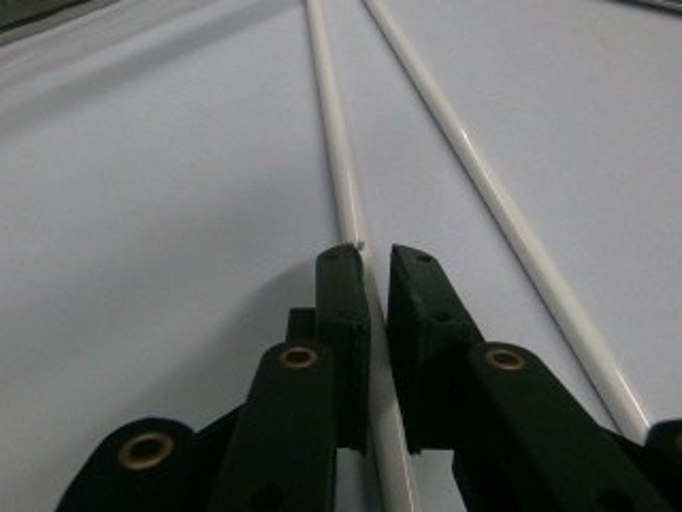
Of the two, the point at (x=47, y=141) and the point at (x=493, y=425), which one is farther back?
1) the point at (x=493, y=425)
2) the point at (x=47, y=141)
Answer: 2) the point at (x=47, y=141)
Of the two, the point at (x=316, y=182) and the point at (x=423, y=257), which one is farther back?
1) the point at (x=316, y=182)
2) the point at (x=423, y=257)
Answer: 1) the point at (x=316, y=182)
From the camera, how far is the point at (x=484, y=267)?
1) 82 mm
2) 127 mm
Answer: 2) 127 mm
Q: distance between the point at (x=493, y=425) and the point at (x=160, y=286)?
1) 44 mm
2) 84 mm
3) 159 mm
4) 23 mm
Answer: 2) 84 mm
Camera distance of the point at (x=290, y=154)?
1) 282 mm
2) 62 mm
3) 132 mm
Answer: 3) 132 mm
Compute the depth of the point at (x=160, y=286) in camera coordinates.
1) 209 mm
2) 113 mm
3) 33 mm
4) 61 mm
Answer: 2) 113 mm
